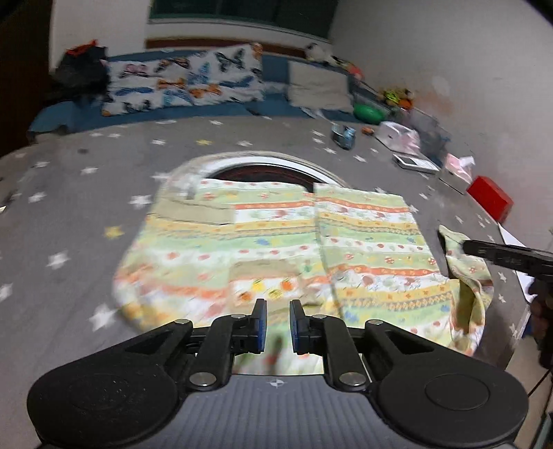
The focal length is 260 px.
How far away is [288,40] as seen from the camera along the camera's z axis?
2095 mm

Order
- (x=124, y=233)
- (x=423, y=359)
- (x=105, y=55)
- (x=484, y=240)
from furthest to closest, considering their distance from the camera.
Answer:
(x=105, y=55)
(x=484, y=240)
(x=124, y=233)
(x=423, y=359)

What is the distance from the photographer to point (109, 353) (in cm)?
6.1

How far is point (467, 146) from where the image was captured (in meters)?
1.464

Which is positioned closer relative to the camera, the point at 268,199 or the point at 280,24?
the point at 268,199

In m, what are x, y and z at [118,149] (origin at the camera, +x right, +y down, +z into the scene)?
(-0.283, -0.165, 0.369)

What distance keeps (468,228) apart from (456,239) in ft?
0.443

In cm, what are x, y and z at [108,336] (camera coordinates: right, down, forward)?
(-14.4, 7.9, 17.3)

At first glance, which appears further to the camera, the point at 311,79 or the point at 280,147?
the point at 311,79

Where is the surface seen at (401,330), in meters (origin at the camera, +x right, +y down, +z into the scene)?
(0.047, 0.033, 0.086)

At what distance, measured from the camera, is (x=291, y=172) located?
0.411 m

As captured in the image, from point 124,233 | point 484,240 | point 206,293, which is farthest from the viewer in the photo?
point 484,240

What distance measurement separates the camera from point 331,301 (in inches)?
9.38

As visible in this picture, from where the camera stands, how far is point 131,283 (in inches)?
7.98

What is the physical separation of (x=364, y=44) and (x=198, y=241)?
2.869m

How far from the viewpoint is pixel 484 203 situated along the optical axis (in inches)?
46.61

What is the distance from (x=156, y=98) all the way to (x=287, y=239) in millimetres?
1580

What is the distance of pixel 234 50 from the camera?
1.471m

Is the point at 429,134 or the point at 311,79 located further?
the point at 311,79

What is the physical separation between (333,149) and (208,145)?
0.850 ft

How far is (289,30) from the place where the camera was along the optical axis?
2061 mm

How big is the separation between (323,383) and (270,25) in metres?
2.988

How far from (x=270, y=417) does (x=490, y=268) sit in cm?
50.3
